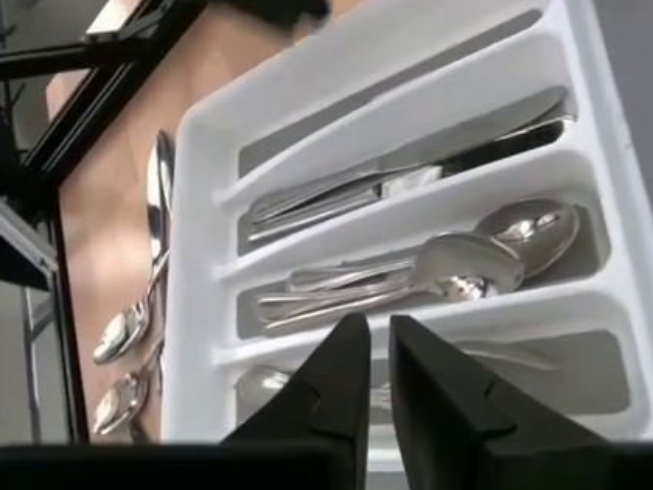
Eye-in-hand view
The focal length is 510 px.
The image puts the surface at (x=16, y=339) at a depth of 2.514 meters.
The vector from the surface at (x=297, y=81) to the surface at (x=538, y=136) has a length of 0.164 meters.
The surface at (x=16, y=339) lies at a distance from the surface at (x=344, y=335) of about 2.912 meters.
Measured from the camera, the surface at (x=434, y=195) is 0.247 meters away.
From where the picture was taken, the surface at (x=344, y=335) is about 0.091 meters away.
